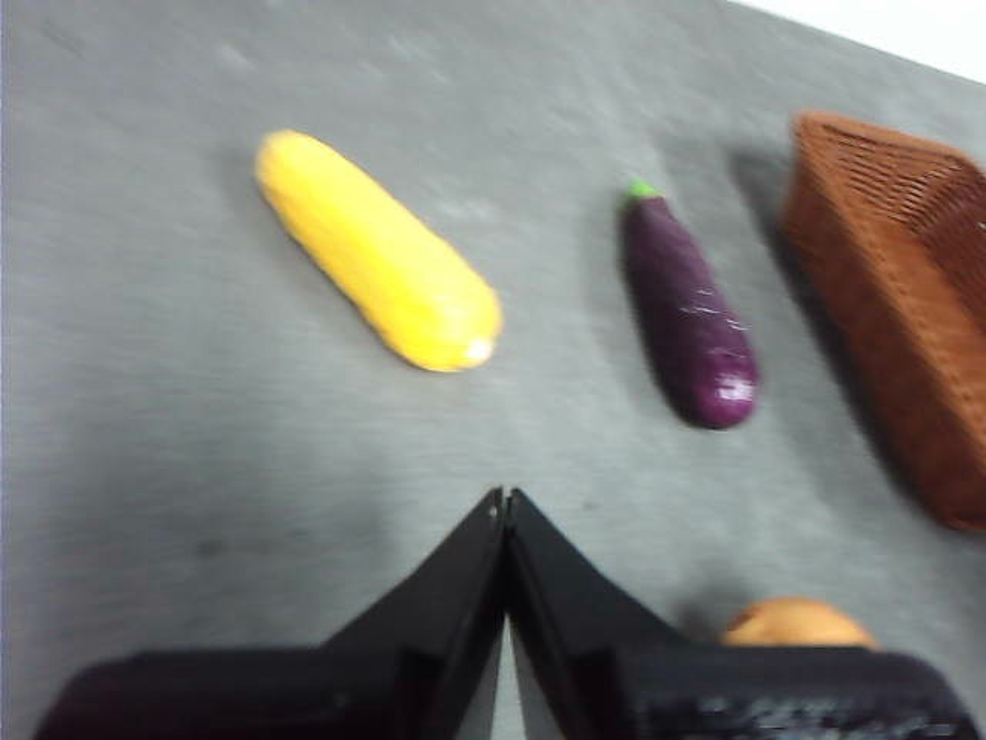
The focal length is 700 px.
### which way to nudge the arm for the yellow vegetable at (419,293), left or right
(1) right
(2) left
(2) left

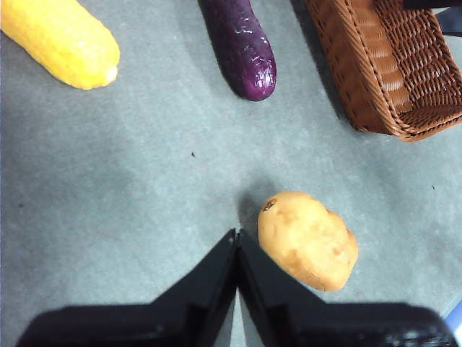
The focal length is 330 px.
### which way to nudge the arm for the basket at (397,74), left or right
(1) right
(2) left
(1) right

